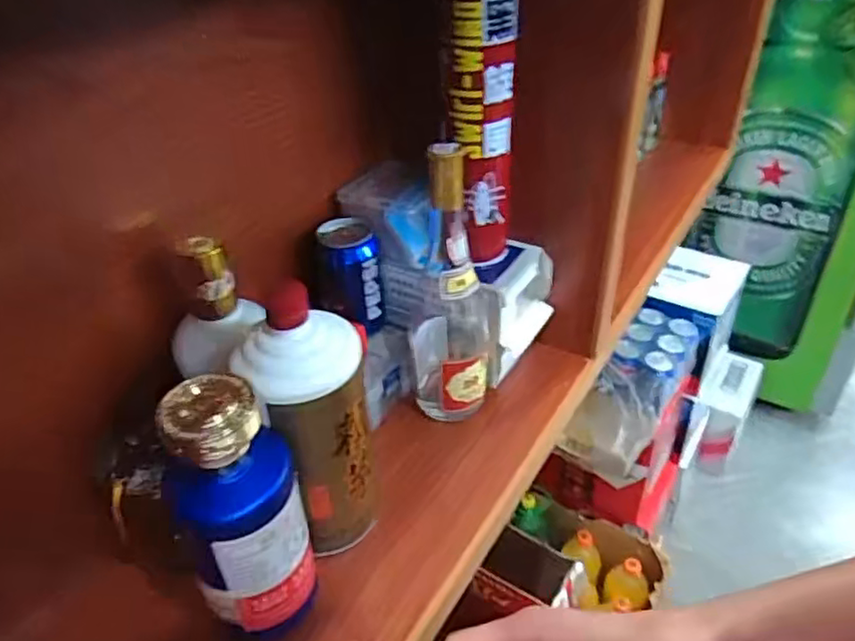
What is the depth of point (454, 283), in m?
0.56
